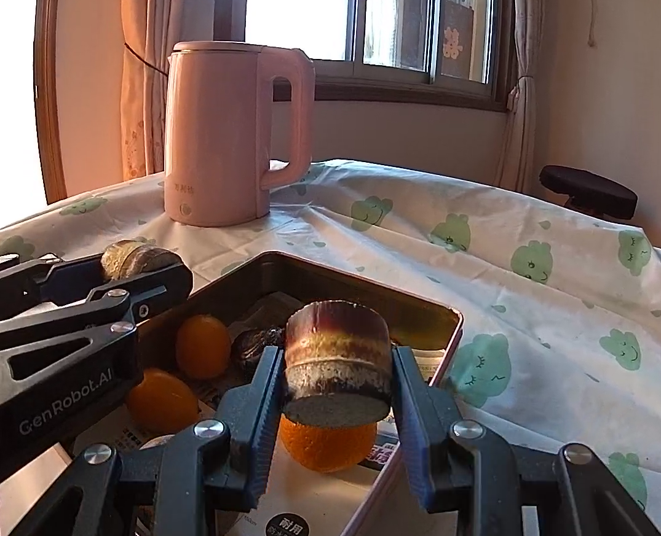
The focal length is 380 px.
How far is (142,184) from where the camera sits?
47.3 cm

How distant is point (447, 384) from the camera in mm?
224

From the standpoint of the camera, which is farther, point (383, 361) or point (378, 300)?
point (378, 300)

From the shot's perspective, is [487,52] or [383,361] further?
[487,52]

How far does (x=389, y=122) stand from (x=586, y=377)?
1457mm

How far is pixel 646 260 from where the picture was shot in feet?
0.95

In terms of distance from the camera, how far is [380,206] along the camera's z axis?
1.384ft

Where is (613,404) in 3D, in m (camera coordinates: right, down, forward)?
(0.193, 0.095, 0.192)

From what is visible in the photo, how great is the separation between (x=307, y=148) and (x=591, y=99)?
2.33 meters

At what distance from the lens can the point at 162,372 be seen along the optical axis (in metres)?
0.18

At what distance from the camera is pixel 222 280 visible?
0.24 meters

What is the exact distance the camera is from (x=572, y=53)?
1746 mm

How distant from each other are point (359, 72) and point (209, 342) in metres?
1.45

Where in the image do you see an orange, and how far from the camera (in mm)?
(327, 447), 150 mm

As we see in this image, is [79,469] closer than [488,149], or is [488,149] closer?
[79,469]

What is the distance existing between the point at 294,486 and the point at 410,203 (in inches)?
13.07

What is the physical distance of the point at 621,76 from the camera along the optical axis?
1.55m

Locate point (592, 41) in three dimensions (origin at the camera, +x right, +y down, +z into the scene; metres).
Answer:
(1.636, -1.406, 1.609)
